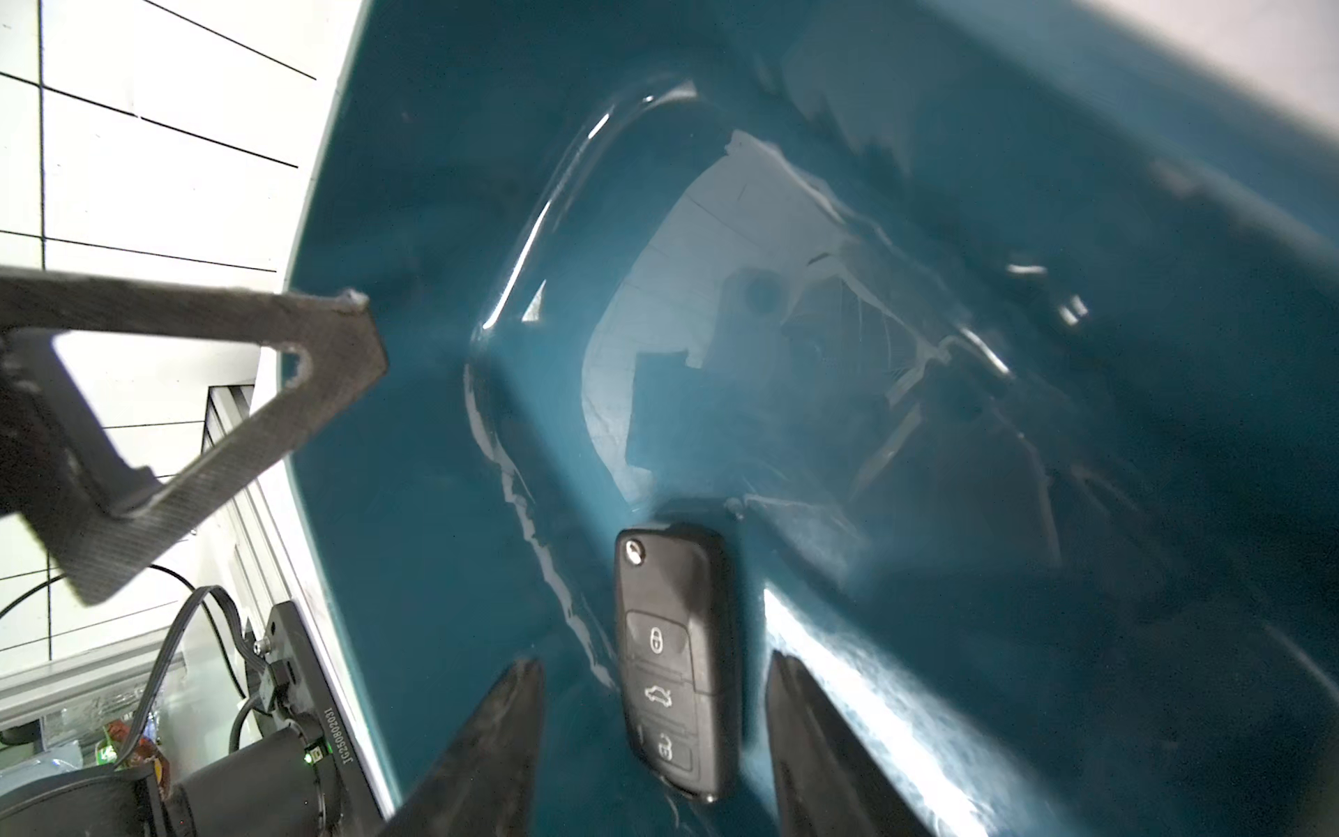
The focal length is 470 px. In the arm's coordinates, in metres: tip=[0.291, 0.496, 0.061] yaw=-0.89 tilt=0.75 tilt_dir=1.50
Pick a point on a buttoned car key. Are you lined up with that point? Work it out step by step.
Buttoned car key: at (671, 570)
Where the gripper would land, going straight down: (710, 641)
Gap right in the image ≈ -0.010 m
Gap up in the image ≈ 0.015 m
Image right, in the arm's axes = (cos(yaw), sin(yaw)) = (cos(-0.89), sin(-0.89)) = (0.629, -0.777)
Image up, in the arm's axes = (-sin(yaw), cos(yaw)) = (0.777, 0.629)
Move = gap right * image right + gap up * image up = -0.010 * (0.629, -0.777) + 0.015 * (0.777, 0.629) = (0.005, 0.017) m
New position = tip + move = (0.291, 0.496) + (0.005, 0.017) = (0.296, 0.513) m
Distance to move = sqrt(0.005^2 + 0.017^2) = 0.018 m
Lined up (within 0.02 m)? 0.018 < 0.02, so yes
